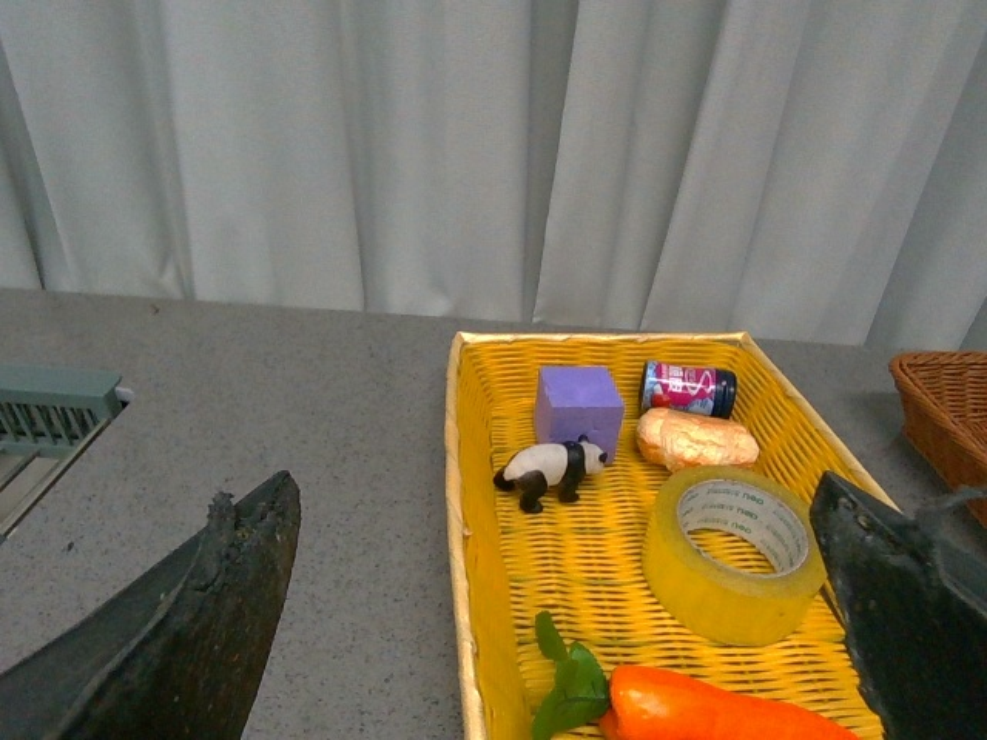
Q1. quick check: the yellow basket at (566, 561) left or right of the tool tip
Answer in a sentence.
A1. Relative to the gripper, the yellow basket at (566, 561) is on the right.

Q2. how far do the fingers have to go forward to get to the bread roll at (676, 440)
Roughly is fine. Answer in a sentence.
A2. The fingertips would come level with the bread roll at (676, 440) after a forward move of 31 cm.

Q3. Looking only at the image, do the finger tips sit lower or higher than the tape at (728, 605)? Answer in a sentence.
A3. The finger tips are higher in the image.

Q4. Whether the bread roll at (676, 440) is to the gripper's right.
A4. Yes

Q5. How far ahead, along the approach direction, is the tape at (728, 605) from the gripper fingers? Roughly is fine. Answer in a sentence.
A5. In the pointing direction, the distance still to close between the jaws and the tape at (728, 605) is 17 cm.

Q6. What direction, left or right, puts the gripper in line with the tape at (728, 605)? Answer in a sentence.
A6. Relative to the end effector, the tape at (728, 605) falls on the right.

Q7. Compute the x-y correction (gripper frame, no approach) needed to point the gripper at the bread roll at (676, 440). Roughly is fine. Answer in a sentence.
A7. To center the bread roll at (676, 440) on the tool axis, the gripper moves 13 cm right and 21 cm down.

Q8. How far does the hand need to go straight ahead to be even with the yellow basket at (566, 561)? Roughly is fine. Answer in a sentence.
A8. In the pointing direction, the distance still to close between the jaws and the yellow basket at (566, 561) is 23 cm.

